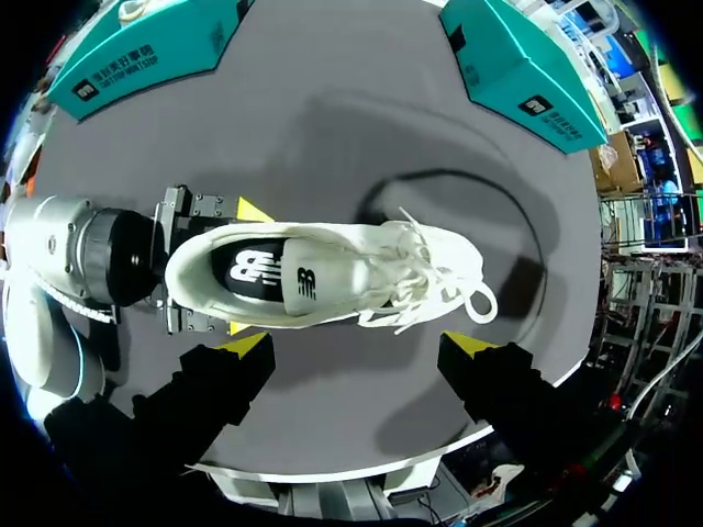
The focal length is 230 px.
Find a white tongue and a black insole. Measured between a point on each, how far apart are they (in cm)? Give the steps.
White tongue: pixel (323, 275), depth ≈ 16.6 cm
Black insole: pixel (247, 264), depth ≈ 18.9 cm
Difference in the image plane ≈ 7.1 cm
Depth difference = 18.9 - 16.6 = 2.3 cm
Total distance = sqrt(difference in the image plane^2 + depth difference^2) = sqrt(7.1^2 + 2.3^2) = 7.5 cm
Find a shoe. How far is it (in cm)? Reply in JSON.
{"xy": [397, 273], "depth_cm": 17.9}
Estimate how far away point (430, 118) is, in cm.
27.5
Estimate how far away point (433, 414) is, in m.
0.285
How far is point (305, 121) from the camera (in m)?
0.240
